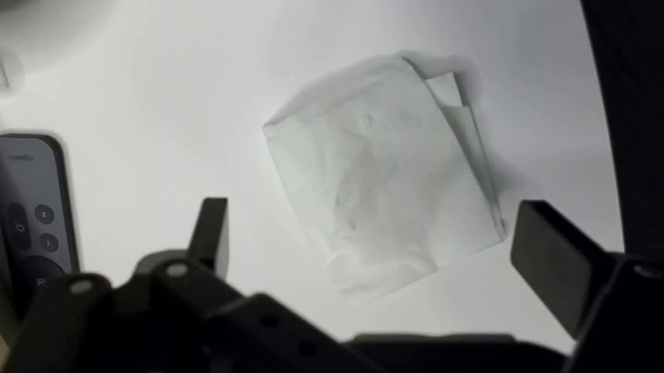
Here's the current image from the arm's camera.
Straight-line distance, the napkin at column 387, row 175 to the remote at column 32, row 211: 222mm.
For the napkin at column 387, row 175, the width is 105mm.
Of the napkin at column 387, row 175 and the remote at column 32, row 211, the one in front from the camera's view is the napkin.
